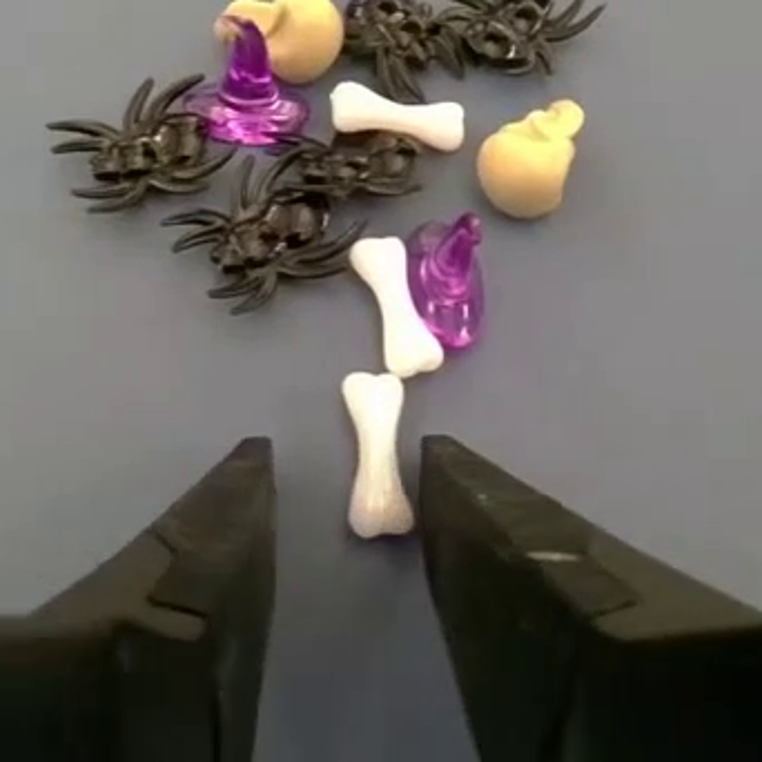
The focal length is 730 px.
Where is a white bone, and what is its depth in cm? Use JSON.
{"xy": [362, 112], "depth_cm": 13.0}
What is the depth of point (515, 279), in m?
0.12
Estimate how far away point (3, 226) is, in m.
0.12
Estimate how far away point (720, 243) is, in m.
0.13
